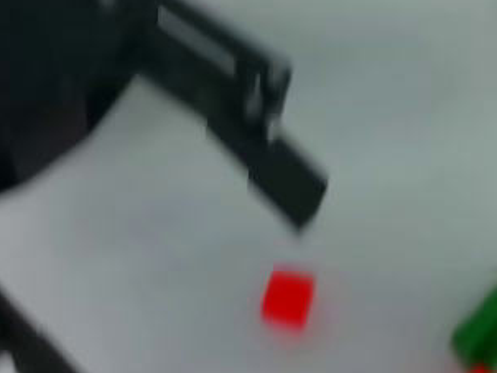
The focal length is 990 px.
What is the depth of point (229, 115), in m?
0.249
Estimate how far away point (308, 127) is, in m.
0.386
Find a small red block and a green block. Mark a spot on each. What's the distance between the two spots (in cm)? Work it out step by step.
Small red block: at (290, 288), depth: about 34.4 cm
Green block: at (492, 332), depth: about 33.2 cm
Difference across the image: about 6.9 cm
Depth difference = 34.4 - 33.2 = 1.2 cm
Straight-line distance = sqrt(difference across the image^2 + depth difference^2) = sqrt(6.9^2 + 1.2^2) = 7.0 cm
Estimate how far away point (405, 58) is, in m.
0.399
